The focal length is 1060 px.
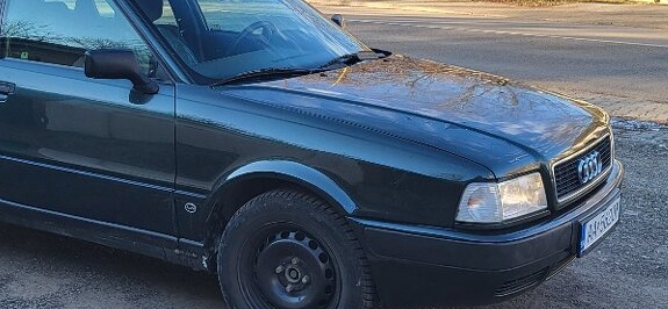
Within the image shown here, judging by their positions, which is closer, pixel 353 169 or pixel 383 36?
pixel 353 169

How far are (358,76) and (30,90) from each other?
1484 millimetres

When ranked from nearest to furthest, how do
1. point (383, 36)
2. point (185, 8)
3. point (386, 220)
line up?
point (386, 220) → point (185, 8) → point (383, 36)

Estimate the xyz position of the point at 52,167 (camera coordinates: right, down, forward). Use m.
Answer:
(-1.27, 0.06, 4.73)

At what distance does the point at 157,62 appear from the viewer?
14.8 feet

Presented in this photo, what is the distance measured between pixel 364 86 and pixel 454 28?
1470 centimetres

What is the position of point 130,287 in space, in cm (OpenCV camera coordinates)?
(-96, 63, 497)

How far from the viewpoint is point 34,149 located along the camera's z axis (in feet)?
15.7

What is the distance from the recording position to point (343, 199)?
3994 mm

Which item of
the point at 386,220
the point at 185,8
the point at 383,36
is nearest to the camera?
the point at 386,220

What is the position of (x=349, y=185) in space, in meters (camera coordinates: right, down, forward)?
(0.06, 0.12, 3.99)

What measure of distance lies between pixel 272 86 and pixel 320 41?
86cm

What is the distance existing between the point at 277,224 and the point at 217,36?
3.46 feet

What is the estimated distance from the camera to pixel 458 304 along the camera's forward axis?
4025 mm

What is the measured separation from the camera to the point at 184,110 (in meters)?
4.36

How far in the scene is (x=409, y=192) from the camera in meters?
3.90

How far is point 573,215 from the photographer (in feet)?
14.0

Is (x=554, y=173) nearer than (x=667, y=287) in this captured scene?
Yes

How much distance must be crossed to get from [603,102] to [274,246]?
22.5 feet

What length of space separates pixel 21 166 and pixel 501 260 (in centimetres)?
227

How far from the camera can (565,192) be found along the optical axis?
13.9ft

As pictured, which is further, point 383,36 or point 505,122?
point 383,36

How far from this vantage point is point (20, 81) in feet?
15.7
